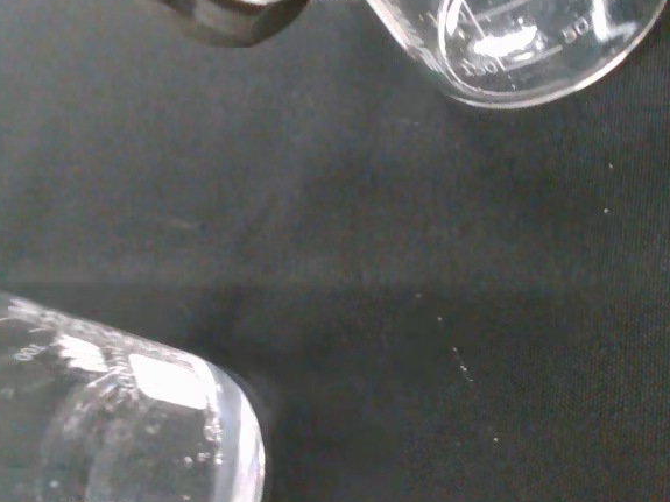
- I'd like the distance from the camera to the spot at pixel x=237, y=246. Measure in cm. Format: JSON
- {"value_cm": 20.9}
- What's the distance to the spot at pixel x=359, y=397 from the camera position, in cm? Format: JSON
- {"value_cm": 16.9}
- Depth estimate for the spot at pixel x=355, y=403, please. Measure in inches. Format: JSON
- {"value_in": 6.7}
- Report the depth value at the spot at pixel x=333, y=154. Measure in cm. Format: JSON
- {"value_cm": 20.1}
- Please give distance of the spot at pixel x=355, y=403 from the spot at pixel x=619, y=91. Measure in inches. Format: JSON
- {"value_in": 3.7}
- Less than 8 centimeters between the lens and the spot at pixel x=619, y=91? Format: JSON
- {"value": false}
